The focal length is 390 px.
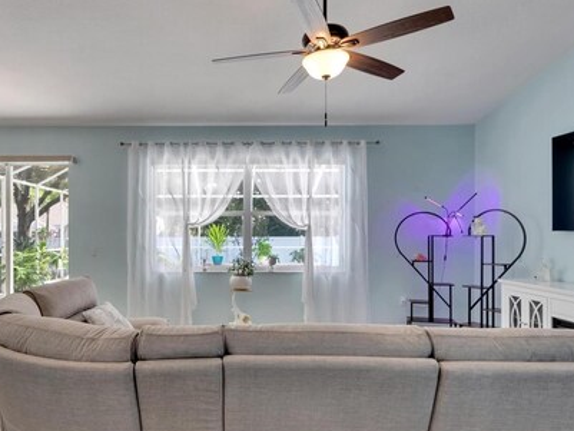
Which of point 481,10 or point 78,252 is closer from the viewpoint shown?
point 481,10

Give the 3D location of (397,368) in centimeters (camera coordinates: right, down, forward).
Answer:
(39, 56, 146)

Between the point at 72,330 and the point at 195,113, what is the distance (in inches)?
136

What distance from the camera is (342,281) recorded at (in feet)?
15.9

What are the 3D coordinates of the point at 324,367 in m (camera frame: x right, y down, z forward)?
(0.13, 0.56, 1.44)

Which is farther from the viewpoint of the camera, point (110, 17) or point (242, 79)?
point (242, 79)

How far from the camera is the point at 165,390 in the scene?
1370 millimetres

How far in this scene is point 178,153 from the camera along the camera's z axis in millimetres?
4673

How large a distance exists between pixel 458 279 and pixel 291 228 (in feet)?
7.15

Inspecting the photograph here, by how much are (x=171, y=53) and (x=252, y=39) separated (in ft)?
2.47

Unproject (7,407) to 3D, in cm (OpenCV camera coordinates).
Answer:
(-119, 82, 147)

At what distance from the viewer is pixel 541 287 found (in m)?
3.57

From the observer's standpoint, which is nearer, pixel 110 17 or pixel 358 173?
pixel 110 17

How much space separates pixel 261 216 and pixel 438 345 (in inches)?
139

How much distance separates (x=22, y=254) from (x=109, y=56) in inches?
130

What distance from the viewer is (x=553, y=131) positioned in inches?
160

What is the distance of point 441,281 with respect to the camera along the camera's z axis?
5.17 m

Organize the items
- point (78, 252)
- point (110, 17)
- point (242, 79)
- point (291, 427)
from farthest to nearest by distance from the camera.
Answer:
1. point (78, 252)
2. point (242, 79)
3. point (110, 17)
4. point (291, 427)

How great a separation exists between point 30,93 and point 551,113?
515cm

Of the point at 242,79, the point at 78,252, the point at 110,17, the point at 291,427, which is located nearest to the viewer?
the point at 291,427

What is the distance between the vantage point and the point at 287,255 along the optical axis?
4948mm

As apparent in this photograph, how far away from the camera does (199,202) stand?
469 centimetres

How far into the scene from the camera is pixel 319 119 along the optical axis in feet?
16.0
